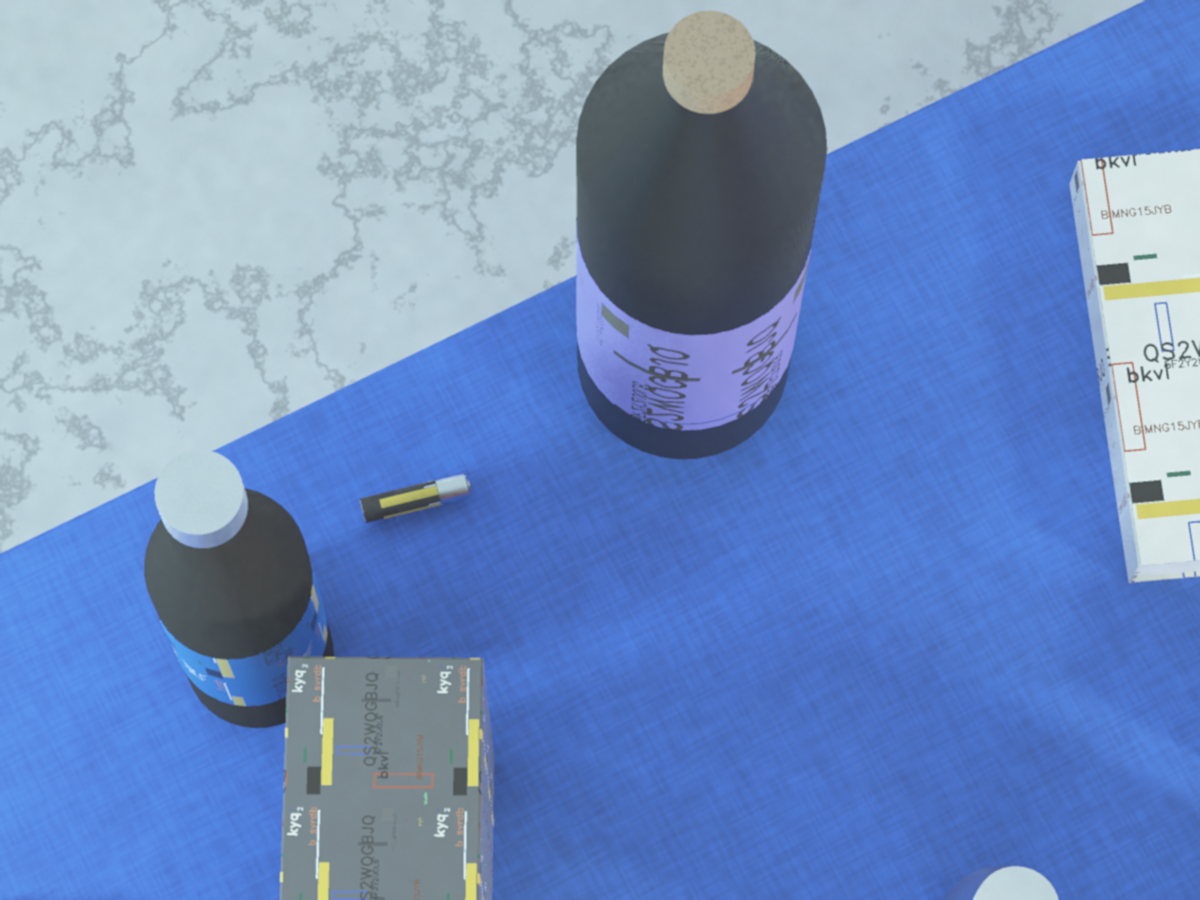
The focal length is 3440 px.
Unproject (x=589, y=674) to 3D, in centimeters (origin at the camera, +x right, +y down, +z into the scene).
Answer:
(-0.4, 9.0, 138.7)

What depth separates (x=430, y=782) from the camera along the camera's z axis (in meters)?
1.206

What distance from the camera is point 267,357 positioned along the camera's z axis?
2.276 m

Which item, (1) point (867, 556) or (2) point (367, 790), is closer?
(2) point (367, 790)

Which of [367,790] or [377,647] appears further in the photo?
[377,647]

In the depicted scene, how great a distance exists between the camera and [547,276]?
229.4cm

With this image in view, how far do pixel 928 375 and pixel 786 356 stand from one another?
0.088 m

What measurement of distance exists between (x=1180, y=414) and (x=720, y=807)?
24.5cm

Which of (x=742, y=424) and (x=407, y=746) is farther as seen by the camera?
(x=742, y=424)

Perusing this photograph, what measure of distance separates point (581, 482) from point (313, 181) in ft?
3.089

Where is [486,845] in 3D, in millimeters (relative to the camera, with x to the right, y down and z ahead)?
(-42, 147, 1277)

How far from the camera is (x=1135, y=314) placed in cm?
140.6

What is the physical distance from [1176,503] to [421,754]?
35.2 cm

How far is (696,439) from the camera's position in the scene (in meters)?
1.389

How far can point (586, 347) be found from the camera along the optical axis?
1.359 metres

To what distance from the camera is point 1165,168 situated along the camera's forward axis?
1.425 m

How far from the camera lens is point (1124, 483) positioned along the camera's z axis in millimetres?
1389
